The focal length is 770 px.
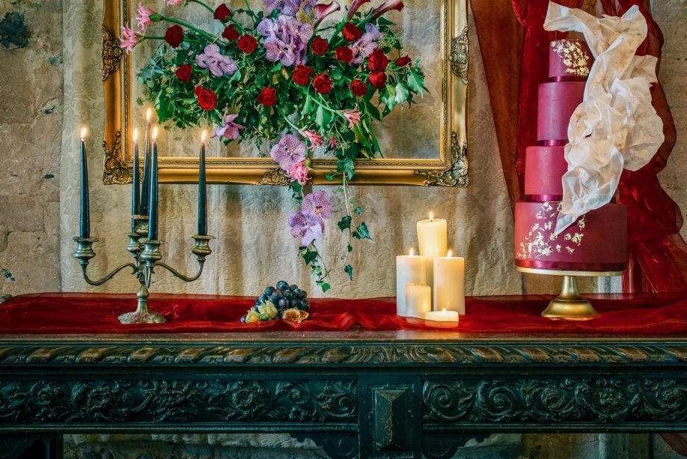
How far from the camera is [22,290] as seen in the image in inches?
123

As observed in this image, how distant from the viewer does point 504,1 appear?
2792 mm

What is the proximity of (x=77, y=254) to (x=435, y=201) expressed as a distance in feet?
4.63

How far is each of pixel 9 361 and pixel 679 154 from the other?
240 cm

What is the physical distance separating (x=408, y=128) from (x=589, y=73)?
34.6 inches

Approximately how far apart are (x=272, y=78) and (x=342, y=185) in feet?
1.83

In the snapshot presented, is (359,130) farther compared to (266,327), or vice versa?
(359,130)

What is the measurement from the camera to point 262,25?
2.57m

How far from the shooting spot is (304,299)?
233 cm

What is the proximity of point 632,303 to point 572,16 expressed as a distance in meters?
0.92

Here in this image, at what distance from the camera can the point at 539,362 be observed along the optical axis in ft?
6.14

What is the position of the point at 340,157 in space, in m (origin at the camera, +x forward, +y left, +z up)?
(2.83, 0.01, 0.27)

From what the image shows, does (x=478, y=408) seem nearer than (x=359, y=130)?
Yes

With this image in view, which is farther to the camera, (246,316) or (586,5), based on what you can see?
(586,5)

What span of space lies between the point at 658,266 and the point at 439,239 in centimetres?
83

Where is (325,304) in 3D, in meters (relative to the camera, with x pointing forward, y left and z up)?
(2.52, 0.06, -0.24)

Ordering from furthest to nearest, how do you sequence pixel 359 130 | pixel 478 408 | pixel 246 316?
pixel 359 130 > pixel 246 316 > pixel 478 408

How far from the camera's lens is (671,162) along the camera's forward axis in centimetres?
289

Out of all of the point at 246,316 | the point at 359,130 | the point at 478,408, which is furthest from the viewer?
the point at 359,130

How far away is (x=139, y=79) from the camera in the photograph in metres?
2.98

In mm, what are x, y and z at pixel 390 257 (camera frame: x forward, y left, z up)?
(3004, -185, -108)

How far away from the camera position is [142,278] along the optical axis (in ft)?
7.31

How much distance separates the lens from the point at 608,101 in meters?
2.15
